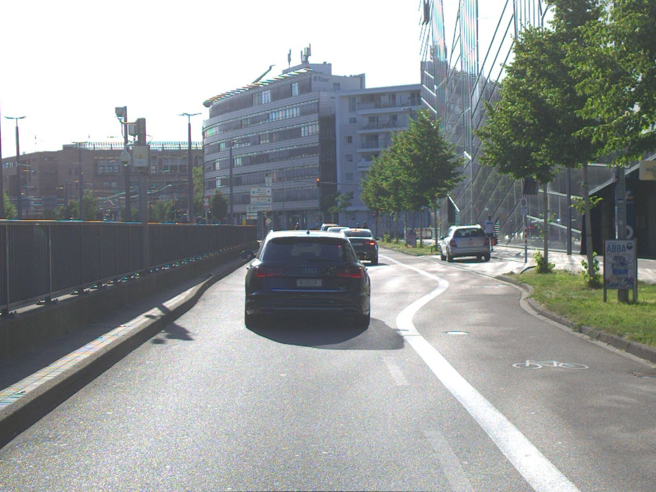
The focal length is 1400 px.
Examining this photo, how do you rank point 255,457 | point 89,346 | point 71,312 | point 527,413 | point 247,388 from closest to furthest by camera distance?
point 255,457, point 527,413, point 247,388, point 89,346, point 71,312

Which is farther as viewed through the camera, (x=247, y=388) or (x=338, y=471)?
(x=247, y=388)

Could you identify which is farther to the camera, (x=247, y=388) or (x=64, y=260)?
(x=64, y=260)

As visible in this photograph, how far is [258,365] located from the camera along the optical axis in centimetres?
1515

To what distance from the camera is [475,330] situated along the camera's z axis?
796 inches

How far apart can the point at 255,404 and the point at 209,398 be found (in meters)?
0.52

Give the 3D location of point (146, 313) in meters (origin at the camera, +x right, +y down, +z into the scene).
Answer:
(-2.73, 1.01, 21.16)

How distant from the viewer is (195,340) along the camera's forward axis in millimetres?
18247

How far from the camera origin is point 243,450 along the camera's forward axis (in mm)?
9535

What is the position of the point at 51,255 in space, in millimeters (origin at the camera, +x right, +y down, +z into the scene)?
(-3295, 107, 16689)

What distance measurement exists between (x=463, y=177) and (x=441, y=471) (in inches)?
2513

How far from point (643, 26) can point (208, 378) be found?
28.7ft

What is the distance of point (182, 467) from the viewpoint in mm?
8814

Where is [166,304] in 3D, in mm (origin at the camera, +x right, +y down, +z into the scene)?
(-2711, 965, 23525)

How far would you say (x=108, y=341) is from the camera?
53.6ft

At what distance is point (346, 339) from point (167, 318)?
10.2 ft

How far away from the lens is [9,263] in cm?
1435

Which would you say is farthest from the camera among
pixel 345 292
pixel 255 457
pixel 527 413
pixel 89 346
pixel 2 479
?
pixel 345 292

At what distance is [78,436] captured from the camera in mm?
10049

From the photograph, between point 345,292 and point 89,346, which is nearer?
point 89,346

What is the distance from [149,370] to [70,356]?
2.80 feet

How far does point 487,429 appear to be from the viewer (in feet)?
34.7

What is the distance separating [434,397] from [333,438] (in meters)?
2.67
